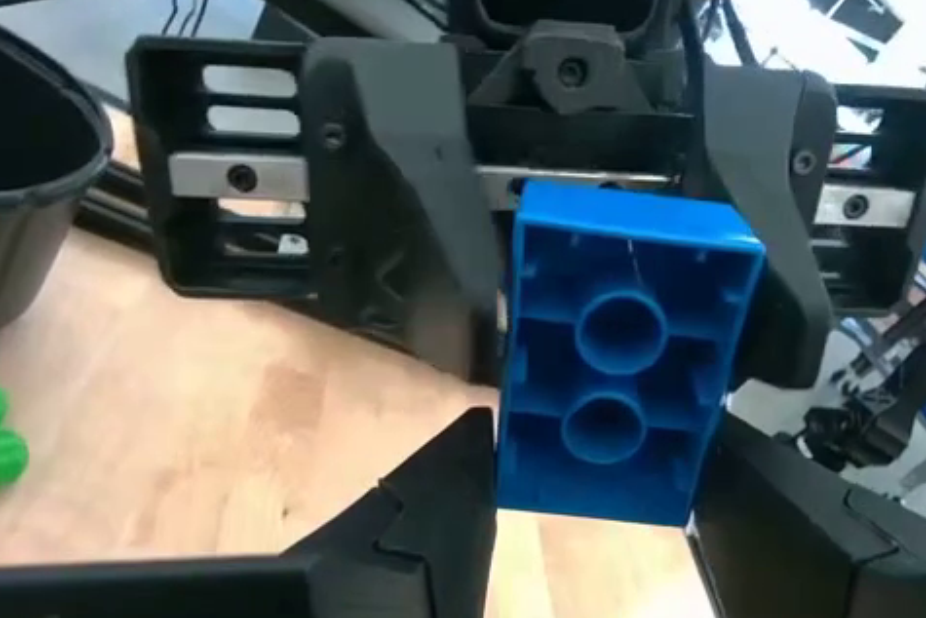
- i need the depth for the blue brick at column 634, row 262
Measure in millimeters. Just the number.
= 86
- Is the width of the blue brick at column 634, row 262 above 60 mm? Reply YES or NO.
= NO
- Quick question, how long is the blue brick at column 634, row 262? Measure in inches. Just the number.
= 2.0
